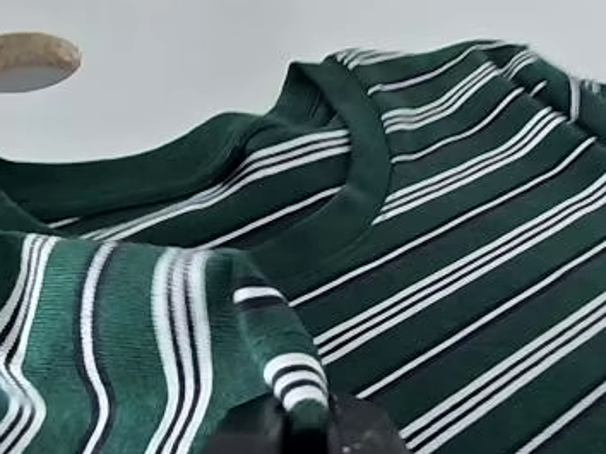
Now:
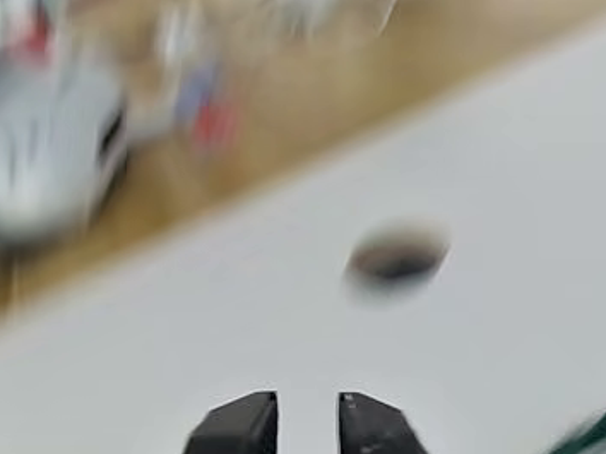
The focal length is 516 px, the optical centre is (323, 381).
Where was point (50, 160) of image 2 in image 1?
out of view
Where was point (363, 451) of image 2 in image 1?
on the gripper
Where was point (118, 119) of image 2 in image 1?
out of view
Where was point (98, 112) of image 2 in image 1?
out of view
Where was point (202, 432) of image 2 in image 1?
on the gripper
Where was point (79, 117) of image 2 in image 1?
out of view
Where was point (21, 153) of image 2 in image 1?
out of view
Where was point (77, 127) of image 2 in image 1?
out of view
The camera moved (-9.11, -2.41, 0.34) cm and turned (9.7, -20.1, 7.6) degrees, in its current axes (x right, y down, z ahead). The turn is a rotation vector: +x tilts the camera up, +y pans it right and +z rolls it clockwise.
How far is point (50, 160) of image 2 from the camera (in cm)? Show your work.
Same point in image 1: out of view, so can't triangulate
Estimated depth ≈ 33.4 cm
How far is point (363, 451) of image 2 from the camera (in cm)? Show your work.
Same point in image 1: it moves with the camera, so can't triangulate
Estimated depth ≈ 7.4 cm
